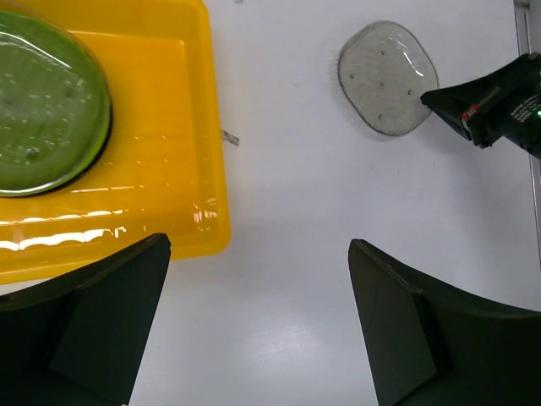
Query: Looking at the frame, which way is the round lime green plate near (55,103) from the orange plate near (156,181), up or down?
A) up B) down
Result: A) up
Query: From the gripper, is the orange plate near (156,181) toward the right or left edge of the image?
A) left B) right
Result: A) left
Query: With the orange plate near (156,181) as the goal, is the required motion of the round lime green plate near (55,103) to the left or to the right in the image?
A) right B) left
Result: A) right
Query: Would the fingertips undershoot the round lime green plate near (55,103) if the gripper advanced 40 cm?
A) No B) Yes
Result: A) No
